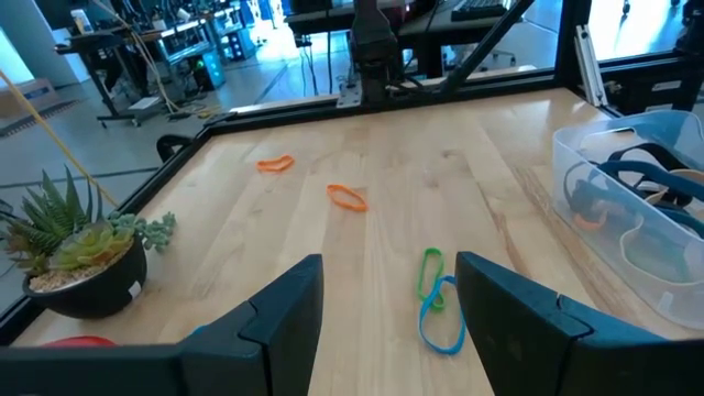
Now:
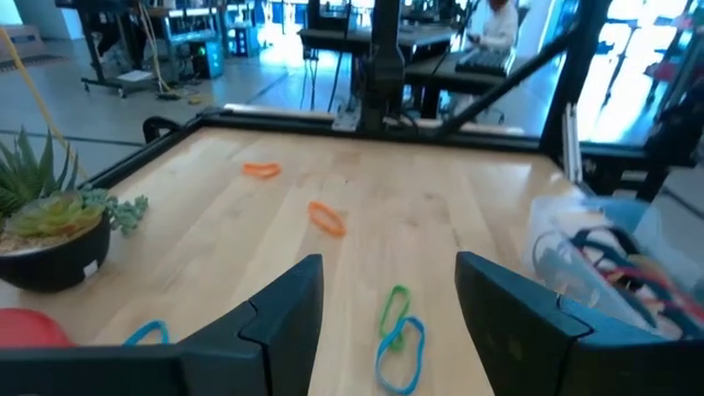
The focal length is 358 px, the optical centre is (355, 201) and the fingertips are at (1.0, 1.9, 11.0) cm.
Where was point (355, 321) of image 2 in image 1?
[392, 291]
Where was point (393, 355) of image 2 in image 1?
[435, 316]
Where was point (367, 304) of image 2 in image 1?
[401, 272]
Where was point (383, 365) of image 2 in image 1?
[426, 327]
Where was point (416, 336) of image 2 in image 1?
[456, 294]
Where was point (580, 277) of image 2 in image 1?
[619, 203]
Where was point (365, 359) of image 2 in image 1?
[408, 324]
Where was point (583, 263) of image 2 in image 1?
[621, 188]
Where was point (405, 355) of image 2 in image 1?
[448, 315]
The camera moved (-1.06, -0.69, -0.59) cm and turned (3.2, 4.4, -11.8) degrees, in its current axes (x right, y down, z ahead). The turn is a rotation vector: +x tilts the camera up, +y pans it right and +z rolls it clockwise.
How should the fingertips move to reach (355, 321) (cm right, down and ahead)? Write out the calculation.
Match in image 1: (392, 291)
Lens distortion: small
With the camera's turn undone = (392, 291) rotated by (-3.2, -4.4, 11.8) degrees = (343, 315)
Parallax in x = 343 − 355 = -12 px
Pixels from centre = 343 − 355 = -12 px
Depth = (focal length × move right − pixels from centre × move ahead) / parallax = (358 × (-1.06) − (-12) × (-0.59)) / (-12) = (-379.48 − 7.08) / (-12) = -386.56 / (-12) = 32.2 cm
Right of the camera = (x − centre x) × depth / focal length = (355 − 355) × 32.2 / 358 = 0.0 cm
Down from the camera = (y − centre y) × depth / focal length = (321 − 201) × 32.2 / 358 = 10.8 cm
From the fingertips = (right, down, depth) − fingertips = (0.0, 10.8, 32.2) − (1.0, 1.9, 11.0) = (-1.0, 8.9, 21.2) cm
Is that point where the fingertips would close? no
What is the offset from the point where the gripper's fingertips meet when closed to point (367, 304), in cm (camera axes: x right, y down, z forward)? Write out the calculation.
Match in image 1: (401, 272)
Lens distortion: small
With the camera's turn undone = (401, 272) rotated by (-3.2, -4.4, 11.8) degrees = (356, 298)
Parallax in x = 356 − 367 = -11 px
Pixels from centre = 356 − 355 = 1 px
Depth = (focal length × move right − pixels from centre × move ahead) / parallax = (358 × (-1.06) − 1 × (-0.59)) / (-11) = (-379.48 − (-0.59)) / (-11) = -378.89 / (-11) = 34.4 cm
Right of the camera = (x − centre x) × depth / focal length = (367 − 355) × 34.4 / 358 = 1.2 cm
Down from the camera = (y − centre y) × depth / focal length = (304 − 201) × 34.4 / 358 = 9.9 cm
From the fingertips = (right, down, depth) − fingertips = (1.2, 9.9, 34.4) − (1.0, 1.9, 11.0) = (0.2, 8.0, 23.4) cm
Is that point where the fingertips would close? no
